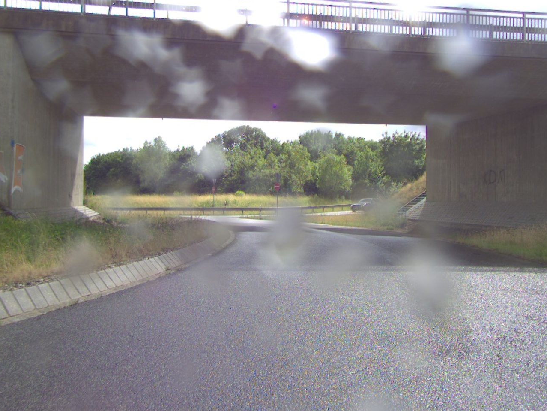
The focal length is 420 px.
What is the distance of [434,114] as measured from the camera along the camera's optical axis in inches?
911

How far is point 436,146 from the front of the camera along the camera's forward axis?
2666cm

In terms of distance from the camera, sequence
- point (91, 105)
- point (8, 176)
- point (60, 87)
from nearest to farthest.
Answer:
1. point (8, 176)
2. point (60, 87)
3. point (91, 105)

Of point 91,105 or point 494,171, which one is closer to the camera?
point 91,105

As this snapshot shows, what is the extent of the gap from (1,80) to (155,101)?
7.39 meters

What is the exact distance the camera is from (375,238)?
1521cm

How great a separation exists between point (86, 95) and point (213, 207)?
90.4 ft

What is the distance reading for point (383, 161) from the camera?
3026 inches

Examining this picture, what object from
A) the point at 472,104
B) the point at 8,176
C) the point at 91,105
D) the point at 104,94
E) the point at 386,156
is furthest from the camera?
the point at 386,156

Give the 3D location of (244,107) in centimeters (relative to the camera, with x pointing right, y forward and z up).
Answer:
(-141, 2025, 453)

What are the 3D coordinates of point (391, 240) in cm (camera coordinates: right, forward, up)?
(375, 1423, -107)

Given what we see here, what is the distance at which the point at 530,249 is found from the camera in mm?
11846

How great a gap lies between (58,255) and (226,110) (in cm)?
1479

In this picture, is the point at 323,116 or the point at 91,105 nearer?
the point at 91,105

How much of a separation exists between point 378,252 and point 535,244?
4191mm

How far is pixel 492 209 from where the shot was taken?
21.4 meters

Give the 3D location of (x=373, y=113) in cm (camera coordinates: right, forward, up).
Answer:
(510, 2236, 458)

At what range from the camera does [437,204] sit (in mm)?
25616

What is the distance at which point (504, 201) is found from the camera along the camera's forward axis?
69.7 feet

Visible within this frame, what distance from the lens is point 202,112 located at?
2127 cm

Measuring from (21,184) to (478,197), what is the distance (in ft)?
70.2

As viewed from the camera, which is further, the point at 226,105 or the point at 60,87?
the point at 226,105

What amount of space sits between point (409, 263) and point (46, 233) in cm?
845
